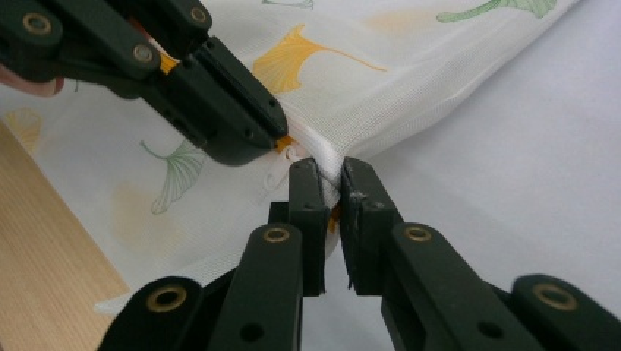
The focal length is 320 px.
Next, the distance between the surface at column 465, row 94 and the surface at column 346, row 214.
About 10.7cm
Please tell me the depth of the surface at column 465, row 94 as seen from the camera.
About 15.6cm
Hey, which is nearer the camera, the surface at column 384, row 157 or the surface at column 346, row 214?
The surface at column 346, row 214
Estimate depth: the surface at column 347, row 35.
About 18.5cm
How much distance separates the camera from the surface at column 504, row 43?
About 16.3cm
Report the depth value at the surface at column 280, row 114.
About 10.0cm
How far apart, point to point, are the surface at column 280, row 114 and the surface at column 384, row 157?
About 7.3cm
